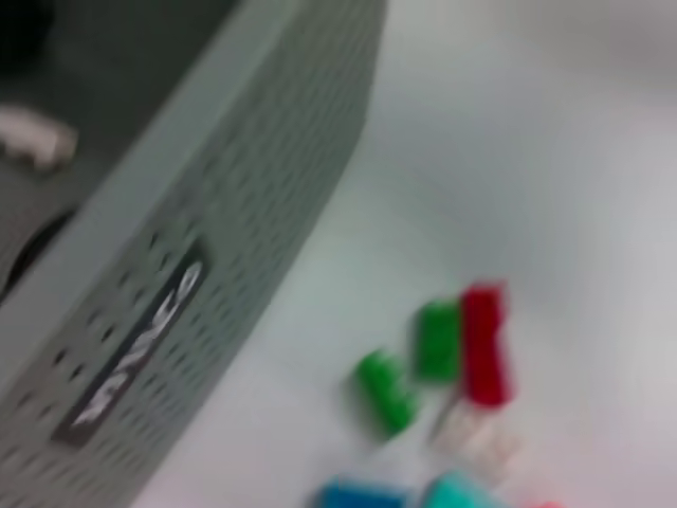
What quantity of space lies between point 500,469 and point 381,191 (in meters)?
0.128

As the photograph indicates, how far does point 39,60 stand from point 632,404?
1.006 feet

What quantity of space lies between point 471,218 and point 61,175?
0.605 ft

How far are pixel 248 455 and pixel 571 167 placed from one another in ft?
0.638

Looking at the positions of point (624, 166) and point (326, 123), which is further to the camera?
point (624, 166)

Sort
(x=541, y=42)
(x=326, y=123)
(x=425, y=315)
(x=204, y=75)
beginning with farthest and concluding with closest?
(x=541, y=42), (x=425, y=315), (x=326, y=123), (x=204, y=75)

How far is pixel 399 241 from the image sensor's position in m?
0.287

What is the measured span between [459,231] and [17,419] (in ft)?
0.672

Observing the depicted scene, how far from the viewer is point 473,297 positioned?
10.56 inches

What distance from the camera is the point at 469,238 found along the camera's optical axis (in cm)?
28.9

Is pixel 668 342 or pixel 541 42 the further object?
pixel 541 42

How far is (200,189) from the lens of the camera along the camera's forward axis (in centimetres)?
14.9

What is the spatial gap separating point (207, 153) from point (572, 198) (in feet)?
0.681

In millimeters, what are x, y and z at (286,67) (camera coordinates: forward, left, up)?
(159, 11, 47)

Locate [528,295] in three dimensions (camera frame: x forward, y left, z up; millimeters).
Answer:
(280, -85, -16)

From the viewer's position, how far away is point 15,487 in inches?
5.68

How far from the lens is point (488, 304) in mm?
267

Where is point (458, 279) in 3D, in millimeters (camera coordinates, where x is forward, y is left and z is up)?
(281, -55, -10)

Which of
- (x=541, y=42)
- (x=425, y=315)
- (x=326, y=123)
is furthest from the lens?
(x=541, y=42)

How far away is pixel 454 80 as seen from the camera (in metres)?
0.318

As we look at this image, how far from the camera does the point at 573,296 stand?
0.281 meters

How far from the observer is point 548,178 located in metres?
0.301

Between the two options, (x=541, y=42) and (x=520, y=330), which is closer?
(x=520, y=330)
